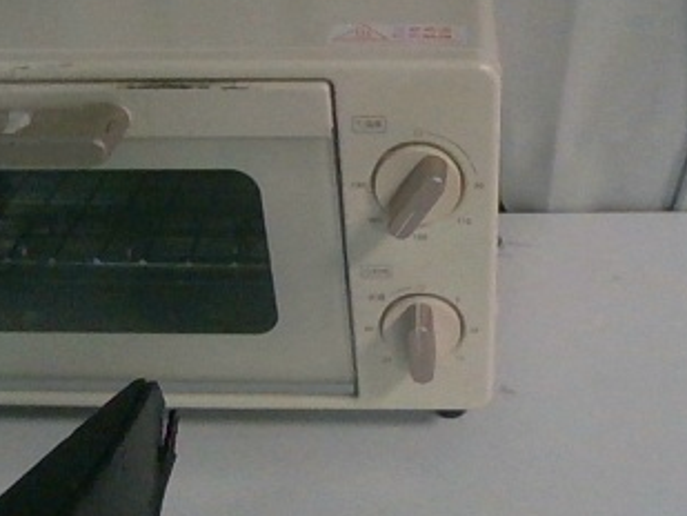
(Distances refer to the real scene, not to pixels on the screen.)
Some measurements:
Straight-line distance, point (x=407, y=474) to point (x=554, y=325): 14 cm.
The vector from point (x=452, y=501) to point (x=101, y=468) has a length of 36 cm.
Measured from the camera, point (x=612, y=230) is 59 cm away.
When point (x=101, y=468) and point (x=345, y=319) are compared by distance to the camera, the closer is point (x=101, y=468).
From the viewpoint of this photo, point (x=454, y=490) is 43 cm away.
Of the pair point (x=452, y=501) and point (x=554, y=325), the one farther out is point (x=554, y=325).
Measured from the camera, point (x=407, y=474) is 44 cm away.
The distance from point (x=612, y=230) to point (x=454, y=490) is 25 cm.
